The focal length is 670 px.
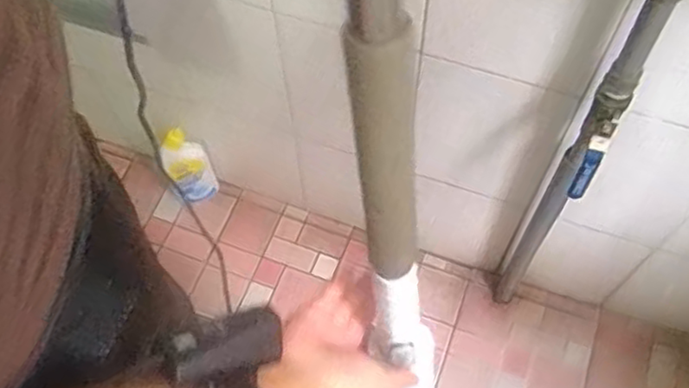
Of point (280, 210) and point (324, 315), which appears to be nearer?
point (324, 315)

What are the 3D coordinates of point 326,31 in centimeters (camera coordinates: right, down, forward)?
(-2.4, -21.6, 89.6)

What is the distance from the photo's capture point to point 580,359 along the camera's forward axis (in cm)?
134.0

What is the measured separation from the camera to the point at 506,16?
762 mm

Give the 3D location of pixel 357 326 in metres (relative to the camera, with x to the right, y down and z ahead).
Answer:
(0.010, 0.104, 0.526)

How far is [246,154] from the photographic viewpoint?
135.3 cm

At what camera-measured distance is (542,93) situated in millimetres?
865

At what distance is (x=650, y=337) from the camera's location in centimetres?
132.0

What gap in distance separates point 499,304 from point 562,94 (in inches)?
25.40

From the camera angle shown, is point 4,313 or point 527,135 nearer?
point 4,313

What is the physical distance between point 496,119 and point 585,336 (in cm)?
62.2

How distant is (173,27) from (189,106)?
0.784 ft

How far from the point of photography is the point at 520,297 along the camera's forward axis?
1.39 metres

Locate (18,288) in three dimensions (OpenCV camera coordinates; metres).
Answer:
(-0.138, 0.040, 0.286)

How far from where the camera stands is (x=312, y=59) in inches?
37.97

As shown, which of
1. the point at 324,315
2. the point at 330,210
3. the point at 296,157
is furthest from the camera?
the point at 330,210

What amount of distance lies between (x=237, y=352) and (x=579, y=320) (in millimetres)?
1139

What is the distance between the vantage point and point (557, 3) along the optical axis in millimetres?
731

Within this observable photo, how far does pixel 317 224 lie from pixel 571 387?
61.3cm

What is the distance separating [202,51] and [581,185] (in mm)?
620

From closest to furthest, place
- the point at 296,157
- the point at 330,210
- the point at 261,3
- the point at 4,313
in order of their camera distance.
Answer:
the point at 4,313
the point at 261,3
the point at 296,157
the point at 330,210

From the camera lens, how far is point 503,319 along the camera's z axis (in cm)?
138.7

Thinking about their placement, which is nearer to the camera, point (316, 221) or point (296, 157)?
point (296, 157)
